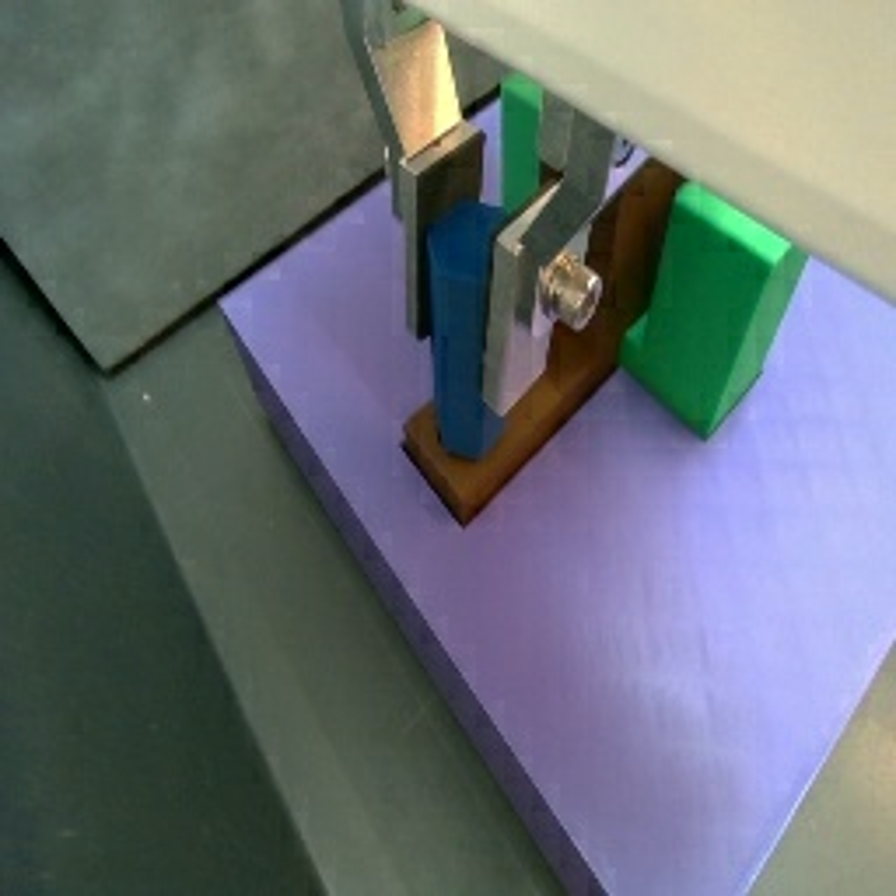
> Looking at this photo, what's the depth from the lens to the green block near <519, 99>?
0.181 m
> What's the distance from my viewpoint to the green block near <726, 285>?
0.147 m
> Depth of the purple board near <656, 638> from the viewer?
0.151 m
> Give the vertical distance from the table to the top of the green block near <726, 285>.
0.107 m
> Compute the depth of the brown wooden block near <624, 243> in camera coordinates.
0.159 m
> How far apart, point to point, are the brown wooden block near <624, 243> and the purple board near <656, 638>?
0.085 m
